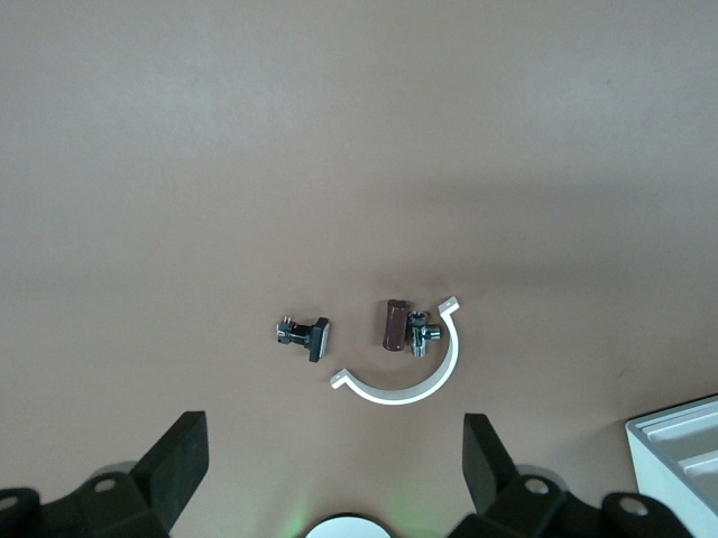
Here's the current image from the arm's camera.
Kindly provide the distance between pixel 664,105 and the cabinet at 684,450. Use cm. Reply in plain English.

I'd say 45.6 centimetres.

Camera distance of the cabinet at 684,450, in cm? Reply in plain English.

That's 59.2 centimetres.

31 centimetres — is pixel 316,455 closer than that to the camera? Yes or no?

No.

